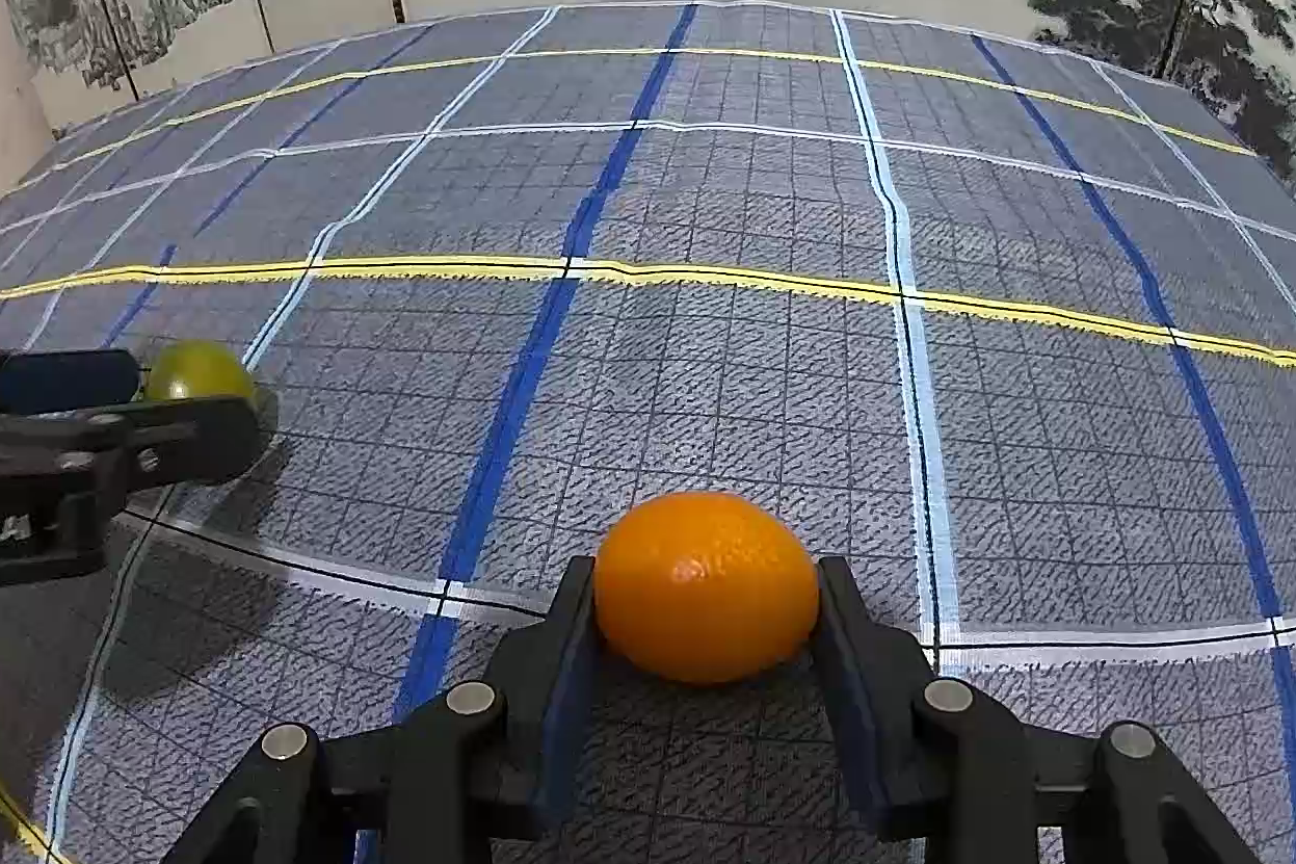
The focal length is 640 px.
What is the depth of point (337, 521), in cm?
13.6
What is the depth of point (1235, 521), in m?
0.13
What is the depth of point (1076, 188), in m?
0.24
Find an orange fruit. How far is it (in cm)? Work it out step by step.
Pixel: (706, 591)
Opposite edges: (593, 587), (817, 587)
Size in the image = 817 - 593 = 224 px
True size: about 3.7 cm
Depth = focal length * true size / size in the image = 640 * 3.7 / 224 = 10.6 cm
